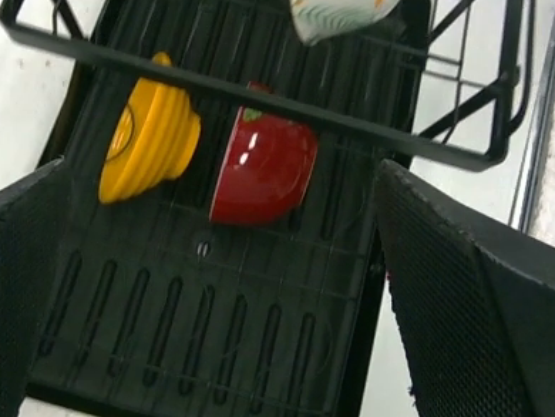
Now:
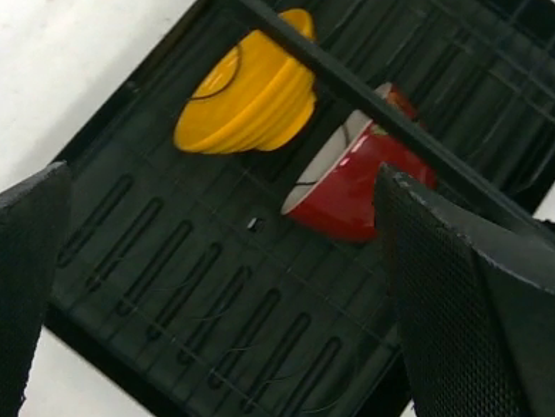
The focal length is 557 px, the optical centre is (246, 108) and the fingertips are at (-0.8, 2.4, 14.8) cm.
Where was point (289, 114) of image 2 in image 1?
[179, 136]
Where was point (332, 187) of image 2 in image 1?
[239, 179]
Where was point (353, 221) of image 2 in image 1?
[269, 199]
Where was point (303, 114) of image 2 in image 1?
[193, 133]
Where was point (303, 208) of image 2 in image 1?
[221, 207]
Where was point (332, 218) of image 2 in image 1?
[250, 205]
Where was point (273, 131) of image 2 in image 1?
[172, 154]
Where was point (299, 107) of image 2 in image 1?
[186, 127]
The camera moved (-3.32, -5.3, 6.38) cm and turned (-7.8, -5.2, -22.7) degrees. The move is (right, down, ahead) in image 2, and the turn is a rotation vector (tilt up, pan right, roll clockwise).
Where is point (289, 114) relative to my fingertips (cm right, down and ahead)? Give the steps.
Same point in image 1: (179, 136)
Lens distortion: small
Corrected for the turn = (179, 136) rotated by (7.8, 5.2, 22.7) degrees = (238, 44)
Shift in y = 44 - 114 = -70 px
Pixels from centre = 44 - 108 = -64 px
Depth = (focal length * move down - pixels from centre * move ahead) / shift = (557 * (-5.3) - (-64) * 6.38) / (-70) = (-2952.1 - (-408.32)) / (-70) = -2543.78 / (-70) = 36.3 cm
Right of the camera = (x - centre x) * depth / focal length = (289 - 246) * 36.3 / 557 = 2.8 cm
Down from the camera = (y - centre y) * depth / focal length = (114 - 108) * 36.3 / 557 = 0.4 cm
Offset = (right, down, depth) - fingertips = (2.8, 0.4, 36.3) - (-0.8, 2.4, 14.8) = (3.6, -2.0, 21.5) cm
Would the fingertips close on that exact spot? no
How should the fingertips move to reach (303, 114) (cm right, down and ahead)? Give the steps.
Same point in image 1: (193, 133)
Lens distortion: small
Corrected for the turn = (193, 133) rotated by (7.8, 5.2, 22.7) degrees = (252, 46)
Shift in y = 46 - 114 = -68 px
Pixels from centre = 46 - 108 = -62 px
Depth = (focal length * move down - pixels from centre * move ahead) / shift = (557 * (-5.3) - (-62) * 6.38) / (-68) = (-2952.1 - (-395.56)) / (-68) = -2556.54 / (-68) = 37.6 cm
Right of the camera = (x - centre x) * depth / focal length = (303 - 246) * 37.6 / 557 = 3.8 cm
Down from the camera = (y - centre y) * depth / focal length = (114 - 108) * 37.6 / 557 = 0.4 cm
Offset = (right, down, depth) - fingertips = (3.8, 0.4, 37.6) - (-0.8, 2.4, 14.8) = (4.6, -2.0, 22.8) cm
Would the fingertips close on that exact spot? no
